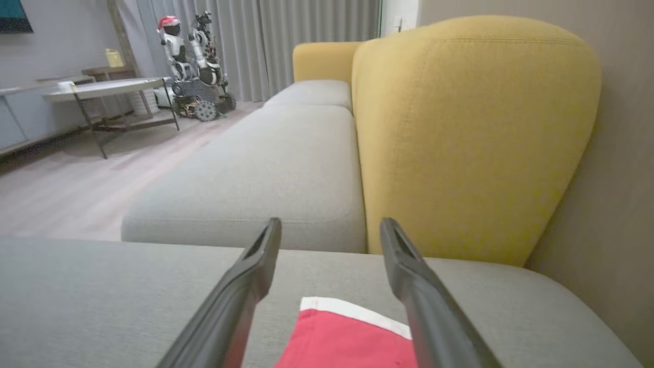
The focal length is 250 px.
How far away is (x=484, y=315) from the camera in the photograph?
0.292 meters

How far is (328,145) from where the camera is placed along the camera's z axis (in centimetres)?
83.5

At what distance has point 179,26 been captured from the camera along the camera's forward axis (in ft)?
9.424

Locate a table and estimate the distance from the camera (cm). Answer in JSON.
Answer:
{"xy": [102, 87], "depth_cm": 174.9}

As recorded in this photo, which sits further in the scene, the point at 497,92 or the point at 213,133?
the point at 213,133

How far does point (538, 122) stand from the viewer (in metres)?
0.331

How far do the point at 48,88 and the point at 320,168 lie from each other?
243.2 centimetres

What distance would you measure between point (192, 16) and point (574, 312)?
4110 mm

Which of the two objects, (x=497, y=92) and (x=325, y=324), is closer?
(x=325, y=324)

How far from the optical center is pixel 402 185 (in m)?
0.404

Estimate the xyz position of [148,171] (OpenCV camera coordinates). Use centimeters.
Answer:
(-111.2, -20.8, 154.9)

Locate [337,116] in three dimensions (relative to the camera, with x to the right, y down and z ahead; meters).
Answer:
(0.048, -0.419, 1.199)

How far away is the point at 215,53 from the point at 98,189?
1.856m

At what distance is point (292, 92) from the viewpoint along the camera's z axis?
1853mm

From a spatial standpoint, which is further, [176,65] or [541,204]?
[176,65]

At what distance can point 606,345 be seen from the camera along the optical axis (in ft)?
0.873

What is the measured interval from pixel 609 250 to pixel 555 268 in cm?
9.4

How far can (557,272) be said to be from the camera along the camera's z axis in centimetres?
40.1

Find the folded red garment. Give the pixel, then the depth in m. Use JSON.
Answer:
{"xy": [348, 337], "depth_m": 0.218}
